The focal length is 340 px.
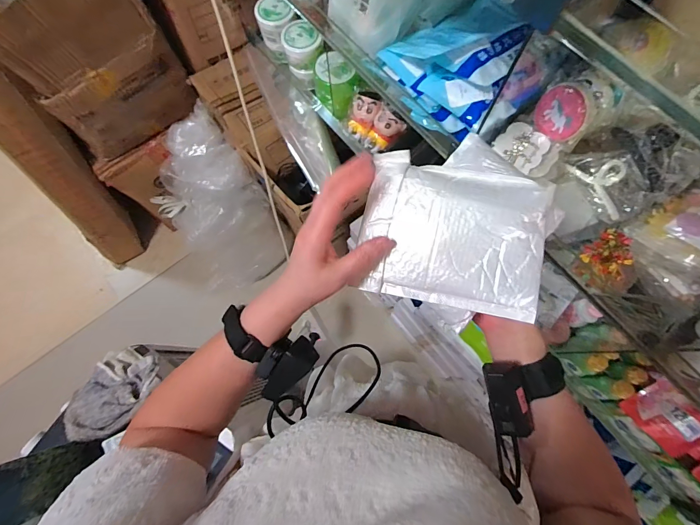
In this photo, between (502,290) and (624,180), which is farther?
(624,180)

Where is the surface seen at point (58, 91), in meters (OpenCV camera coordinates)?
(-0.716, -0.420, 0.843)

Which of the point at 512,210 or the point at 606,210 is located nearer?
the point at 512,210

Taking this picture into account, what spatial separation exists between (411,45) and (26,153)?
1.046m

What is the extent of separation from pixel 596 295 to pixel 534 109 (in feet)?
0.905

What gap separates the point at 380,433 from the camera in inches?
10.87

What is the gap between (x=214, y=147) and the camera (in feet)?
3.562

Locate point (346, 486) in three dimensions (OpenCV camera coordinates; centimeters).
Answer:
(-0.2, 15.2, 23.3)

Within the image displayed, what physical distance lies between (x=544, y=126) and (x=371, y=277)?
363 mm

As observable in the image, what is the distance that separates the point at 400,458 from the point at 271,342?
6.06 inches

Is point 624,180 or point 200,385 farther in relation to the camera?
point 624,180

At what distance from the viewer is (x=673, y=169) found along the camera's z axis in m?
0.397

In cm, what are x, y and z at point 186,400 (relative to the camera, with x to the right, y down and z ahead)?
(-15.9, 13.5, 33.5)

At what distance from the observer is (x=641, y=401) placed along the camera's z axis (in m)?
0.574

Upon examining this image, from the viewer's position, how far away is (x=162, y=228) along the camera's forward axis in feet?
4.954

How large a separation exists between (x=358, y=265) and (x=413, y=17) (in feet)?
1.453

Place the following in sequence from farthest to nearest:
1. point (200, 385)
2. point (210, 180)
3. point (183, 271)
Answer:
point (183, 271) > point (210, 180) > point (200, 385)

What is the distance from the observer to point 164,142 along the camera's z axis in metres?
1.116

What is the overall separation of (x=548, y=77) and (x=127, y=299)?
1600 mm

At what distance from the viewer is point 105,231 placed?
4.413 ft

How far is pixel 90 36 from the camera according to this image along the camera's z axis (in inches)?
31.18

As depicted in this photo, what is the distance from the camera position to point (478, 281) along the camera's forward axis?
0.312 meters

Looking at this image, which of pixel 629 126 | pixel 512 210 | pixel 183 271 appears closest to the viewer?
pixel 512 210
